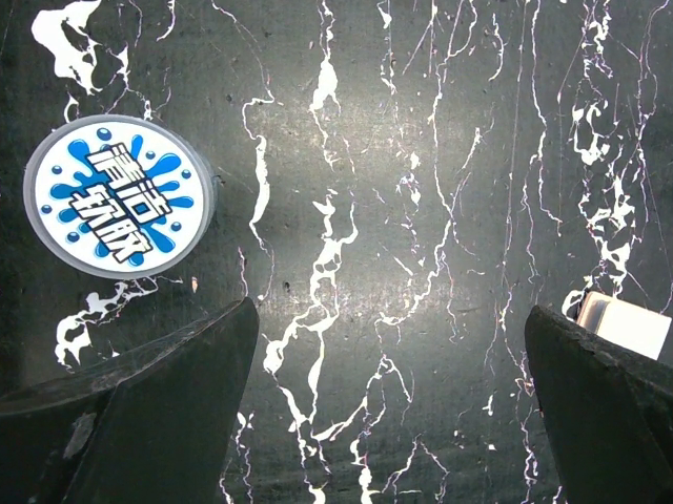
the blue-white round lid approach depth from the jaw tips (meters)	0.048
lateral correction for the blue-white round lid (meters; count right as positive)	-0.104
